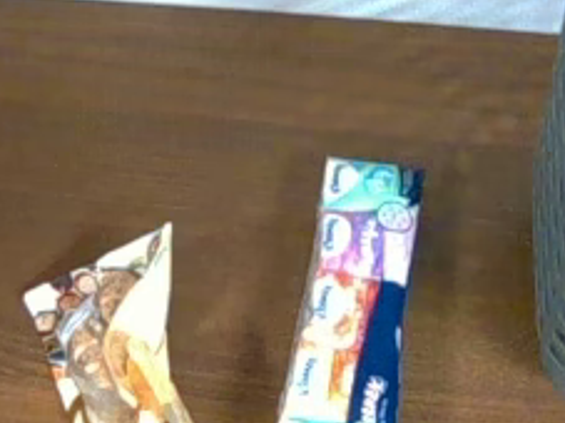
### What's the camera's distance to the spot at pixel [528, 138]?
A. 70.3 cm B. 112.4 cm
A

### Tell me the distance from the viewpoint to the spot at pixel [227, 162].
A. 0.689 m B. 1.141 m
A

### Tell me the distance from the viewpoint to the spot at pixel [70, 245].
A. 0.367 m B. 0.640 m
B

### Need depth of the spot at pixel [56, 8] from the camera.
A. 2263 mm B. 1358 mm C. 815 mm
C

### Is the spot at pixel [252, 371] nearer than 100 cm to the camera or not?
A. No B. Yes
B

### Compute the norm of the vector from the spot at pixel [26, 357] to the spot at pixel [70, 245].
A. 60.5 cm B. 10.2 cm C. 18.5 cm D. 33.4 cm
B

